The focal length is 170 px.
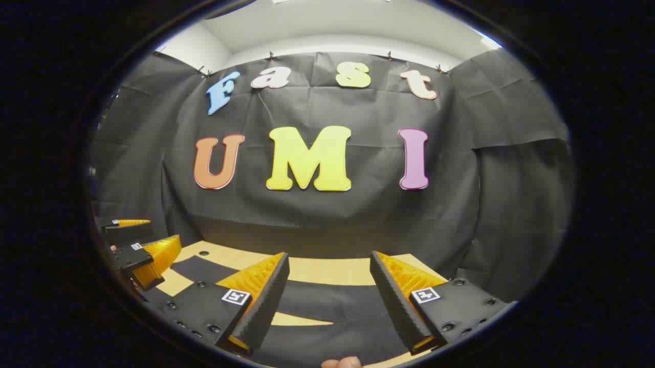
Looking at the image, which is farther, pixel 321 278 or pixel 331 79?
pixel 331 79

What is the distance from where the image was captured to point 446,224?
0.702 metres

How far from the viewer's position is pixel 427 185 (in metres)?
0.712

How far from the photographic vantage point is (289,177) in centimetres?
67.2

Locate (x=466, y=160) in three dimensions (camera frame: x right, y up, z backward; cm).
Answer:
(81.3, 18.6, -69.8)

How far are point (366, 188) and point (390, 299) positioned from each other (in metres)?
0.618

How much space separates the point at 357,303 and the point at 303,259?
0.392m

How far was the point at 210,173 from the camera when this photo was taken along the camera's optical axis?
2.170 feet

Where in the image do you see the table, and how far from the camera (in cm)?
[327, 271], 59.0 cm

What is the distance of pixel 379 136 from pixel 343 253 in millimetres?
646

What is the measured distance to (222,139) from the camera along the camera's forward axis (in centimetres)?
66.5

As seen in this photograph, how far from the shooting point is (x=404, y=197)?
2.275 ft

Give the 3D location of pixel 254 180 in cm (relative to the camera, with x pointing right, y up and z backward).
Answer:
(-32.3, 4.2, -66.4)

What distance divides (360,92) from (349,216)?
0.740 m

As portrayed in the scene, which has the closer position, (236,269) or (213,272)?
(213,272)

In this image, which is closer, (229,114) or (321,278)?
(321,278)

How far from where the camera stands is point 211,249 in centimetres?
65.6

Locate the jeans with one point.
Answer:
(332, 302)

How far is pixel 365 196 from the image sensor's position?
67.3 centimetres
